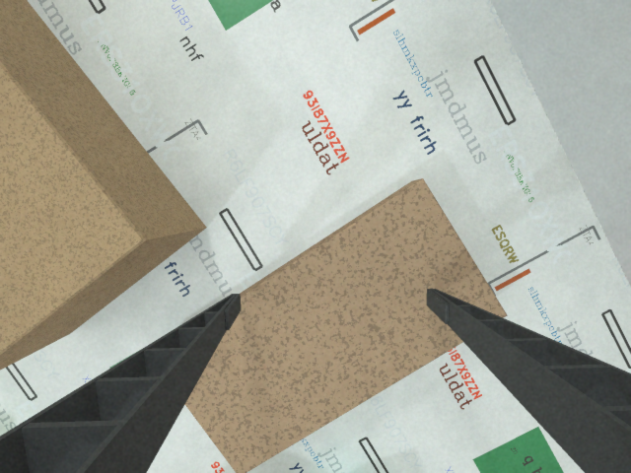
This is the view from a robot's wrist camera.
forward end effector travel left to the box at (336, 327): 7 millimeters
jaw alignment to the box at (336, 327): Right by 2 millimeters, down by 19 millimeters
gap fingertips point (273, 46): 150 millimeters
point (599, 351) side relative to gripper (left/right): Right
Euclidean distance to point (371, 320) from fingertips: 28 millimeters
